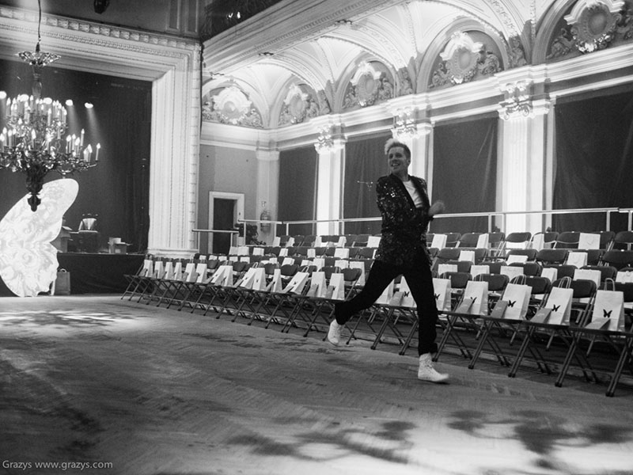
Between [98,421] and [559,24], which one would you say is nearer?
[98,421]

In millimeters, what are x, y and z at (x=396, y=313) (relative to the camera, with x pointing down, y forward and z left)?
(925, 8678, -974)

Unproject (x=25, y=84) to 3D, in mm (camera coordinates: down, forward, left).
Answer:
(-3143, 14623, 5967)

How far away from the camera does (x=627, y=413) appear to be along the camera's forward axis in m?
4.00

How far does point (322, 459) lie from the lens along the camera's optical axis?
291cm

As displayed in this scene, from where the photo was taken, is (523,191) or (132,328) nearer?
(132,328)

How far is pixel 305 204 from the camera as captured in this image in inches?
798

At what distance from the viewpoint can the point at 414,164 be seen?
1624 cm

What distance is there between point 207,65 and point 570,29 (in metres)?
8.18

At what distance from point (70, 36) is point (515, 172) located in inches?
366

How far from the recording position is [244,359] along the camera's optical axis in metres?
5.82

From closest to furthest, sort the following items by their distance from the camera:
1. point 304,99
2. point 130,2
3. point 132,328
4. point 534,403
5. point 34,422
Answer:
point 34,422, point 534,403, point 132,328, point 130,2, point 304,99

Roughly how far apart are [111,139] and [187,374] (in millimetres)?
11826

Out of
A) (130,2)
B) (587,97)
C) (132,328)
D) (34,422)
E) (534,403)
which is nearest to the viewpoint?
(34,422)

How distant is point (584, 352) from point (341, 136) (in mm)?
13280

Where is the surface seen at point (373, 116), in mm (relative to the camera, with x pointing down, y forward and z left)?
(-3035, 17830, -1423)

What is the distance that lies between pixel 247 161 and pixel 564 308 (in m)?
17.1

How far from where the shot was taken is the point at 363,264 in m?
8.88

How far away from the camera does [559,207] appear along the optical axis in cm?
1306

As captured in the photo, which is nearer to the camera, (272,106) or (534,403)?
(534,403)

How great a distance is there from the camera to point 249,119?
21.6 m

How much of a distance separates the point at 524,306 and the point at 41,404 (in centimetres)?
357

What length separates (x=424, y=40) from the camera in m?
15.7
